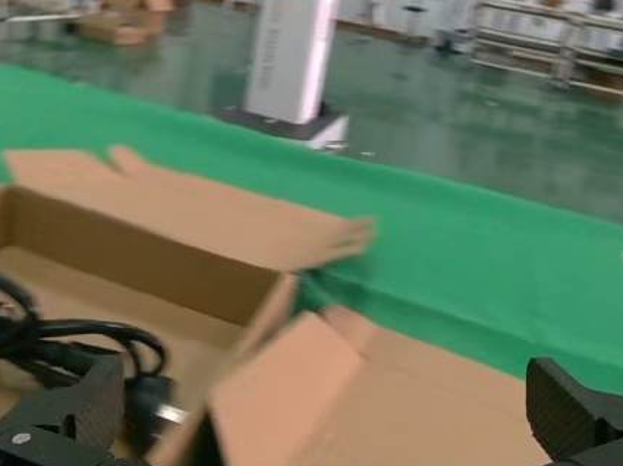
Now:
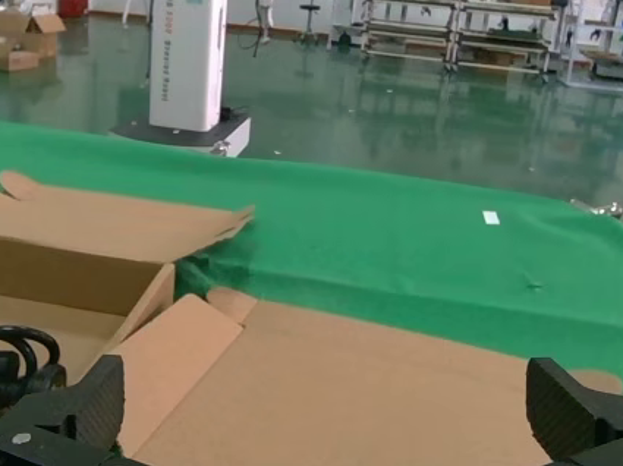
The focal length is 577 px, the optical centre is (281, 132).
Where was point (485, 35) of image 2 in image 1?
[604, 55]
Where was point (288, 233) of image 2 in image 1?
[407, 252]
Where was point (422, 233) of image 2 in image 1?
[561, 273]
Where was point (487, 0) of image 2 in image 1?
[609, 18]
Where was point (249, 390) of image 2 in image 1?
[375, 439]
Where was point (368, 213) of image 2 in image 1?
[496, 240]
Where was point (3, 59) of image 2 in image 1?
[112, 33]
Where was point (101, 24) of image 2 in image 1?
[206, 7]
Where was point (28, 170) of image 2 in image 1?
[137, 147]
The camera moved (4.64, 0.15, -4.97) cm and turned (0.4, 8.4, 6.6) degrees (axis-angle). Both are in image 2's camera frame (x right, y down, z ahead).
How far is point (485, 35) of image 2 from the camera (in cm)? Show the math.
In image 1: (604, 55)
Lens distortion: small
Without the rotation = (604, 55) rotated by (-0.4, -8.4, -6.6) degrees = (491, 34)
Parallax in x = 491 − 485 = 6 px, too small to triangulate
Depth ≈ 589.9 cm
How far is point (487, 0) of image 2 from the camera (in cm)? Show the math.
In image 1: (609, 18)
Lens distortion: small
Without the rotation = (609, 18) rotated by (-0.4, -8.4, -6.6) degrees = (491, 0)
Parallax in x = 491 − 487 = 4 px, too small to triangulate
Depth ≈ 575.7 cm
